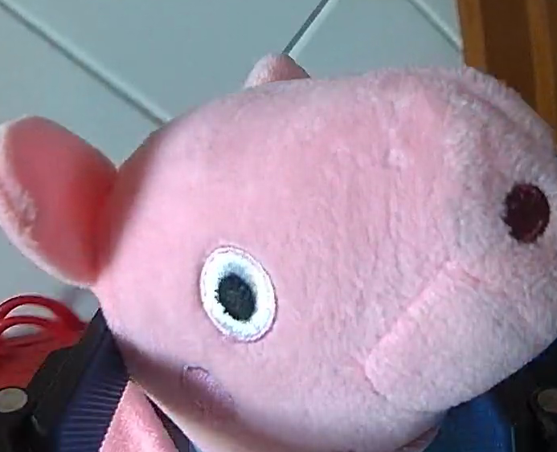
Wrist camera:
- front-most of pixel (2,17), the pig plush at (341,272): the pig plush at (341,272)
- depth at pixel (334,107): 7.1 cm
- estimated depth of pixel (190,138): 8.5 cm
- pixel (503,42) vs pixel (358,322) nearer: pixel (358,322)
